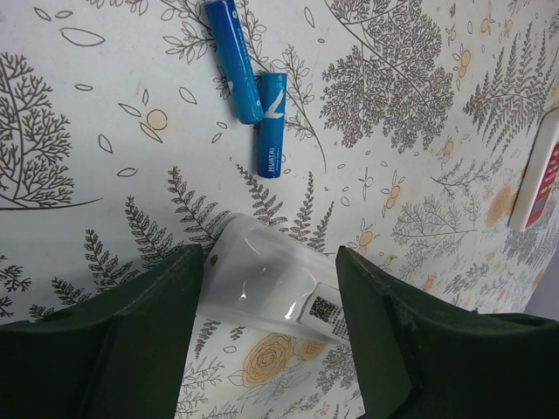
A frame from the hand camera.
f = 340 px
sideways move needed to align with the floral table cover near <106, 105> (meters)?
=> 0.052m to the left to line up with the floral table cover near <106, 105>.
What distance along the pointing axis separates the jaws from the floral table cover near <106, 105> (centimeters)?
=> About 1.5cm, forward only.
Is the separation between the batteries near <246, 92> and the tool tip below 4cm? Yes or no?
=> no
